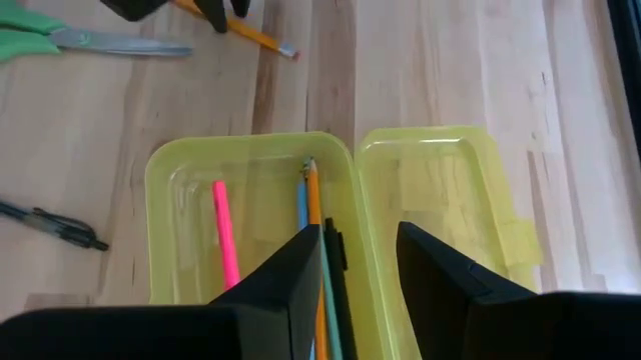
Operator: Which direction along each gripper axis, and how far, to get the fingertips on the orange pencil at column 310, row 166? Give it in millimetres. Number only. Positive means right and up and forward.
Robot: (-23, -26, 153)
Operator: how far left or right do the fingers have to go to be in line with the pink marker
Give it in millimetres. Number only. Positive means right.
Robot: -90
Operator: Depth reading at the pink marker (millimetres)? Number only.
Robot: 238
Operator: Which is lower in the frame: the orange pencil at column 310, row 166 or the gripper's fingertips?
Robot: the gripper's fingertips
